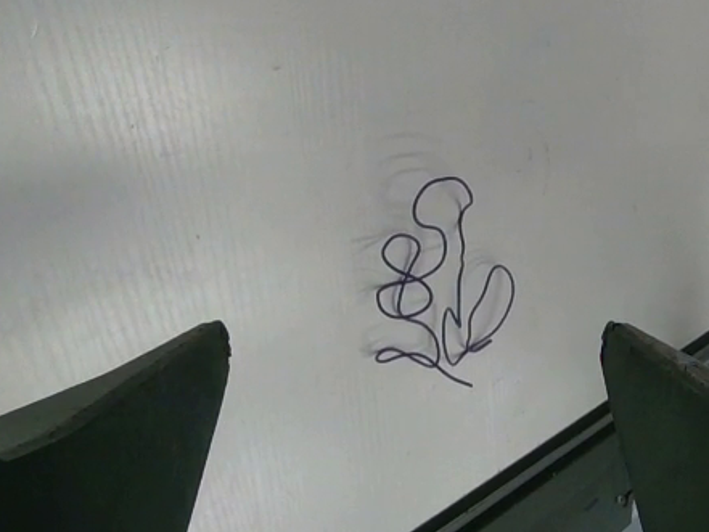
Along the viewing direction, how far away is point (232, 130) in centimeters? approx. 27.8 centimetres
how far away is point (434, 523) from the camera in this shot
Measure in centimeters. approx. 43.3 centimetres
Point (286, 309) — depth in centimeters? approx. 31.8 centimetres
Range to point (537, 47) in centimeters? approx. 37.0 centimetres
I need to know which of point (568, 113) and point (79, 132) is farther from the camera. point (568, 113)
Find the depth of point (169, 420). Measure in centimeters. approx. 11.9 centimetres
dist point (537, 47) to point (286, 309) in centimeters? approx. 21.6 centimetres
